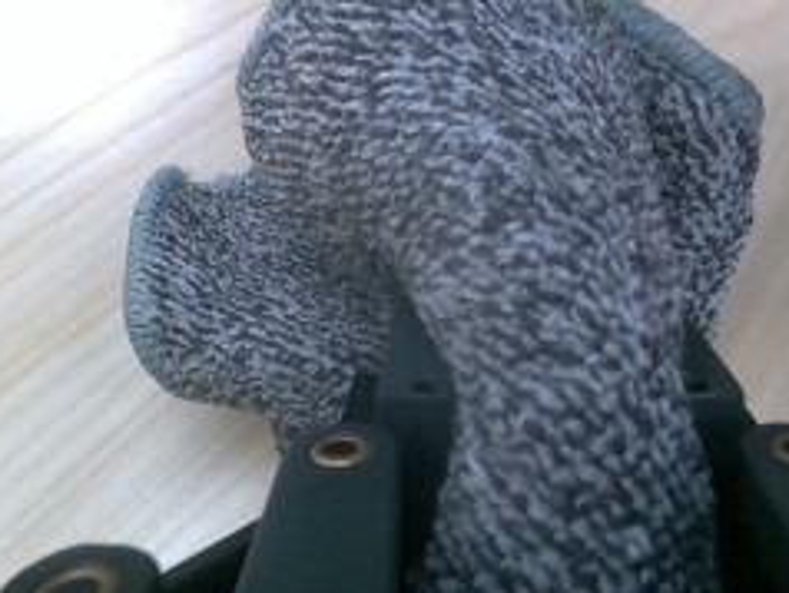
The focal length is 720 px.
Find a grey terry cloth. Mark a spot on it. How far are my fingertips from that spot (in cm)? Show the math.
Where the fingertips would meet: at (522, 339), depth ≈ 11.4 cm
Grey terry cloth: at (502, 134), depth ≈ 8.3 cm
Ahead = object depth - fingertip depth = 8.3 - 11.4 = -3.1 cm
Right of the fingertips ≈ -0.5 cm
Down from the fingertips ≈ -2.6 cm
Total distance = √(ahead² + right² + down²) = √((-3.1)² + (-0.5)² + (-2.6)²) = 4.1 cm
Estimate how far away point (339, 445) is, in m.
0.075
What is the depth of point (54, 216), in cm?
17.7
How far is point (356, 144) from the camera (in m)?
0.089
